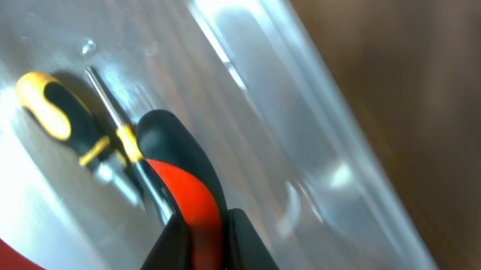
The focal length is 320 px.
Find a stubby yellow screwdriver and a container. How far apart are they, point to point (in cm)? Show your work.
Stubby yellow screwdriver: pixel (62, 113), depth ≈ 19.9 cm
Container: pixel (171, 15), depth ≈ 23.2 cm
Difference across the image ≈ 9.8 cm
Depth difference = 23.2 − 19.9 = 3.3 cm
Distance = √(difference across the image² + depth difference²) = √(9.8² + 3.3²) = 10.3 cm
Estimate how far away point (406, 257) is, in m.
0.261
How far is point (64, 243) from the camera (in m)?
0.230
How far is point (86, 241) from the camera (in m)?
0.232
